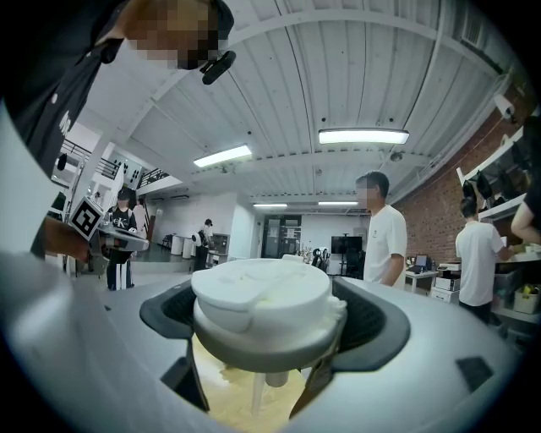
Q1. Between the spot at [336, 130] and the spot at [286, 181], which is further from where the shot was taken?
A1. the spot at [286, 181]

Q2. Between the spot at [371, 159] and the spot at [290, 189], which is further from where the shot was taken?
A2. the spot at [290, 189]

Q3. Between the spot at [189, 247] and the spot at [330, 172], which is further from where the shot was taken?
A3. the spot at [189, 247]

Q4. How far does the spot at [246, 250] lie from the point of view of this shot, in m?
A4. about 4.91 m

